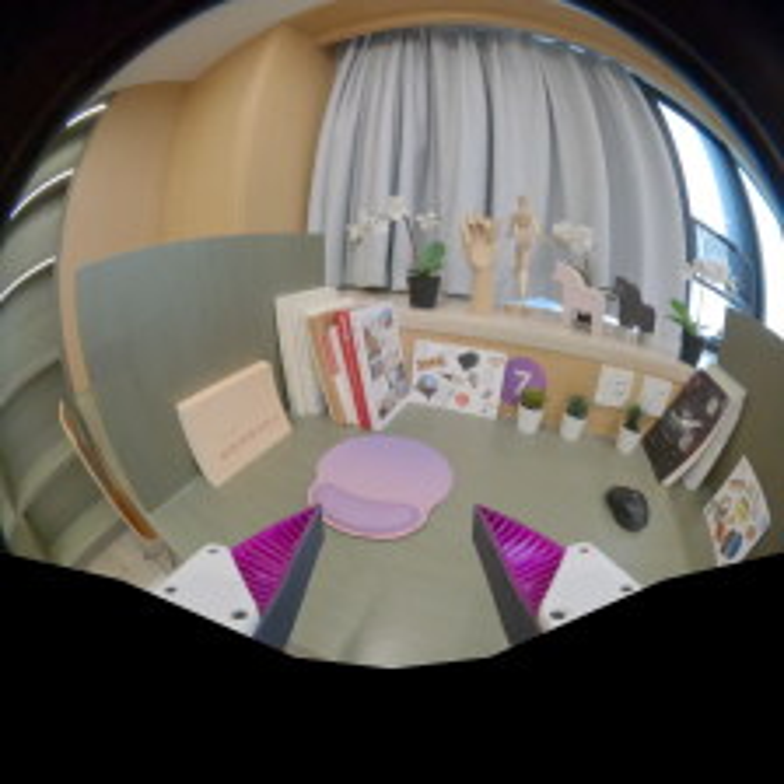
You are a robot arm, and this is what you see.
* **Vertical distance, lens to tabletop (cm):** 35
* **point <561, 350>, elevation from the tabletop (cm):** 18
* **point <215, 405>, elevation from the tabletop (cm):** 12
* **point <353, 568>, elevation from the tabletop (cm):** 0
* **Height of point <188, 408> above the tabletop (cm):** 14
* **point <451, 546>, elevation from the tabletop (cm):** 0
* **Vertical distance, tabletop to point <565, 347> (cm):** 19
